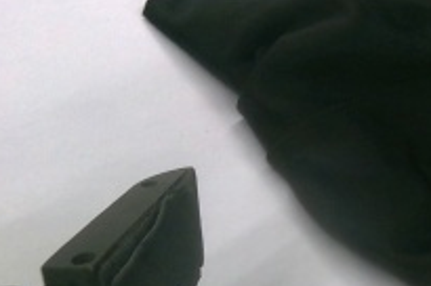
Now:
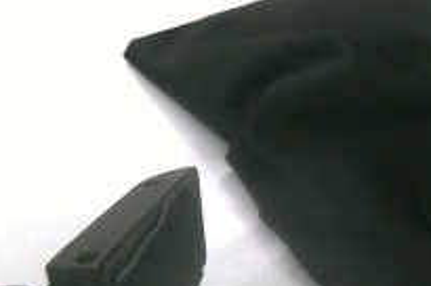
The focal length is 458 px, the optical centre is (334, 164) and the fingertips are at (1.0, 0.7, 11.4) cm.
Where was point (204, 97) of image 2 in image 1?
[216, 51]
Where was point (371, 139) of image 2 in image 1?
[374, 93]
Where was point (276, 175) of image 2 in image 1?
[282, 122]
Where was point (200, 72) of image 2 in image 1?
[213, 28]
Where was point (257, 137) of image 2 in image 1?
[264, 89]
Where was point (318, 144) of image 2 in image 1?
[324, 95]
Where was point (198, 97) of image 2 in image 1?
[210, 51]
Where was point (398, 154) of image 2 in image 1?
[400, 108]
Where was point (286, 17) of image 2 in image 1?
out of view
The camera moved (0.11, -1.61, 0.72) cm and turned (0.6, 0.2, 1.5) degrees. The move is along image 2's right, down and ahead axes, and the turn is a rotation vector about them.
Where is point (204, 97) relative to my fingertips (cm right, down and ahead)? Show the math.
Same point in image 1: (216, 51)
Lens distortion: small
Without the rotation = (216, 51) rotated by (-0.6, -0.2, -1.5) degrees = (212, 59)
Parallax in y = 59 − 97 = -38 px
Pixels from centre = 59 − 164 = -105 px
Depth = (focal length × move down − pixels from centre × move ahead) / parallax = (458 × (-1.61) − (-105) × 0.72) / (-38) = (-737.38 − (-75.6)) / (-38) = -661.78 / (-38) = 17.4 cm
Right of the camera = (x − centre x) × depth / focal length = (204 − 334) × 17.4 / 458 = -4.9 cm
Down from the camera = (y − centre y) × depth / focal length = (97 − 164) × 17.4 / 458 = -2.5 cm
From the fingertips = (right, down, depth) − fingertips = (-4.9, -2.5, 17.4) − (1.0, 0.7, 11.4) = (-5.9, -3.2, 6.0) cm
Between the fingers? no
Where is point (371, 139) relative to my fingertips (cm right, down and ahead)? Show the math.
Same point in image 1: (374, 93)
Lens distortion: small
Without the rotation = (374, 93) rotated by (-0.6, -0.2, -1.5) degrees = (371, 97)
Parallax in y = 97 − 139 = -42 px
Pixels from centre = 97 − 164 = -67 px
Depth = (focal length × move down − pixels from centre × move ahead) / parallax = (458 × (-1.61) − (-67) × 0.72) / (-42) = (-737.38 − (-48.24)) / (-42) = -689.14 / (-42) = 16.4 cm
Right of the camera = (x − centre x) × depth / focal length = (371 − 334) × 16.4 / 458 = 1.3 cm
Down from the camera = (y − centre y) × depth / focal length = (139 − 164) × 16.4 / 458 = -0.9 cm
From the fingertips = (right, down, depth) − fingertips = (1.3, -0.9, 16.4) − (1.0, 0.7, 11.4) = (0.3, -1.6, 5.0) cm
Between the fingers? no
